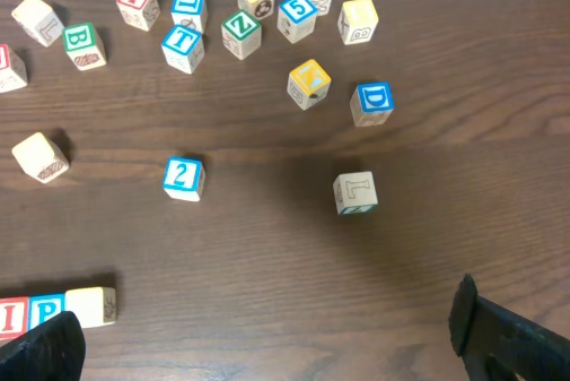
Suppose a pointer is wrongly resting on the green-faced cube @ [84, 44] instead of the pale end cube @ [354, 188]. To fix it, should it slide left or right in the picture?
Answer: right
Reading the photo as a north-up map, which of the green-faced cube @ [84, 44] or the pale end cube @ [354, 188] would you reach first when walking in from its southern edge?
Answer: the pale end cube
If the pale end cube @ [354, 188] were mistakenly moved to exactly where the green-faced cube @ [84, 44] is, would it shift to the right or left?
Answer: left
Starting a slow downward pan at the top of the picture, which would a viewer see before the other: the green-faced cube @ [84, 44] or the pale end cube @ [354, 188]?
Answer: the green-faced cube
